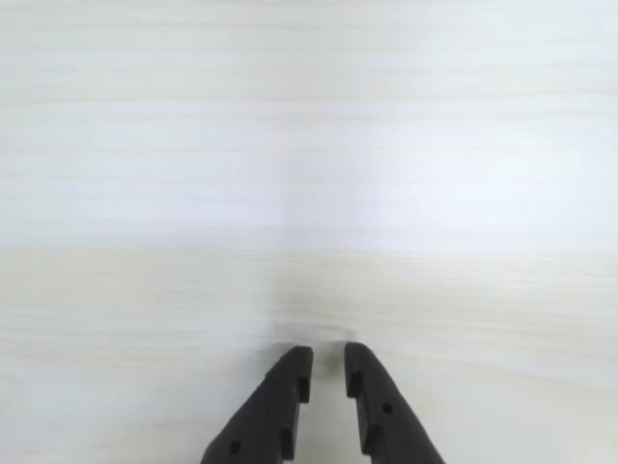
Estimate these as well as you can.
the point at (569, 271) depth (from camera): 4.9 in
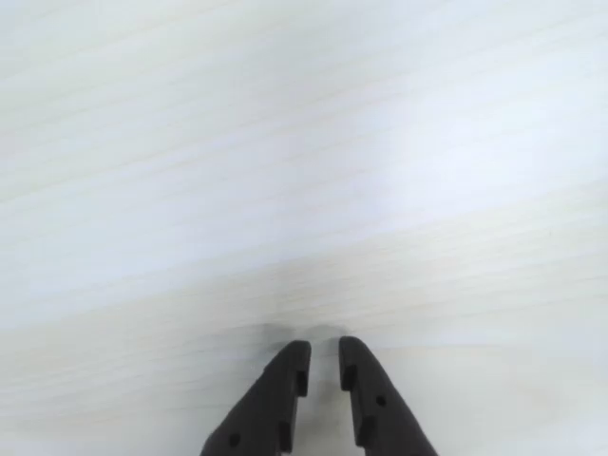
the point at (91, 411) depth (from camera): 5.4 in
